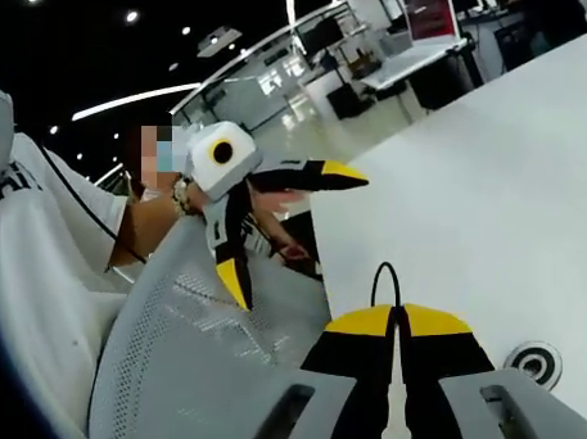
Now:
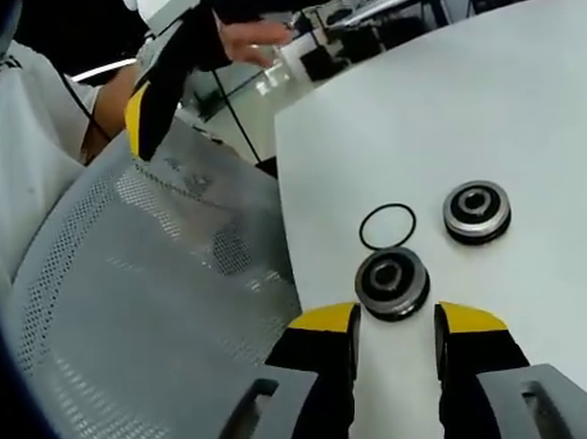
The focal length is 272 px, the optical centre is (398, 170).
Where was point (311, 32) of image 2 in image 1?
[336, 70]
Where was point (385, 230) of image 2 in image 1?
hidden
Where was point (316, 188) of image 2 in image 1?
hidden
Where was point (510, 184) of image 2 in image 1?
[559, 331]
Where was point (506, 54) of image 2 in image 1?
[552, 138]
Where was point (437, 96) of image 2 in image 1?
[485, 203]
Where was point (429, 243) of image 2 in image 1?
hidden
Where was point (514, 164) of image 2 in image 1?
[565, 307]
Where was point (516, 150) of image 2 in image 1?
[568, 289]
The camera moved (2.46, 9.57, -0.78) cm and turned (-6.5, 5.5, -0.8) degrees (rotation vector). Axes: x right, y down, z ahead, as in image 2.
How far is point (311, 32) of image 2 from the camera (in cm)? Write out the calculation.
In image 1: (336, 70)
Lens distortion: too large to triangulate
Estimated depth ≈ 342.6 cm
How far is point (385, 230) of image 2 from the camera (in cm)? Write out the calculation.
In image 1: hidden, so can't triangulate
Estimated depth ≈ 19.5 cm
